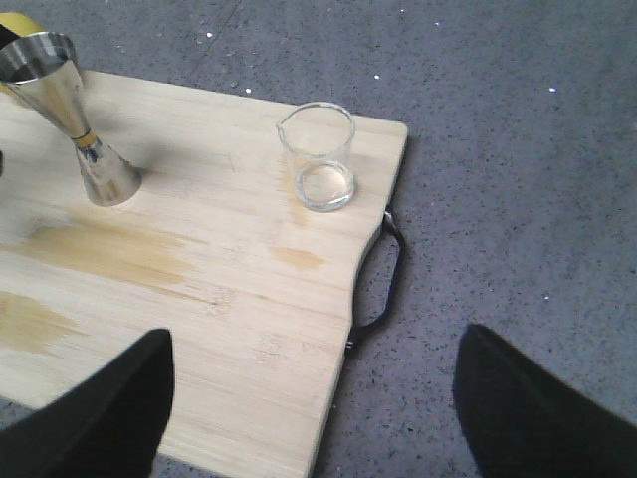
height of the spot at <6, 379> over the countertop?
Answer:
17 millimetres
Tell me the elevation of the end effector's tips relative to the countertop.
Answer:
175 millimetres
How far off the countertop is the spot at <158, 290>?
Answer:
17 millimetres
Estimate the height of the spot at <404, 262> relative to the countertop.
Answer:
0 millimetres
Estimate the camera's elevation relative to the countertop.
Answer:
289 millimetres
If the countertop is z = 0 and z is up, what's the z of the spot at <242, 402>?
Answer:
19 millimetres
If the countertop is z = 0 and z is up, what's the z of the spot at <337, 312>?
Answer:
18 millimetres
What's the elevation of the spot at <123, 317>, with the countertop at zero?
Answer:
17 millimetres
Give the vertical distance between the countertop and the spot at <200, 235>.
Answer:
17 millimetres
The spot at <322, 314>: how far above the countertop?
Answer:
18 millimetres
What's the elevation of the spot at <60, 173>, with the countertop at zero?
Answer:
16 millimetres
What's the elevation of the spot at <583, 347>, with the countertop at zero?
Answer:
0 millimetres
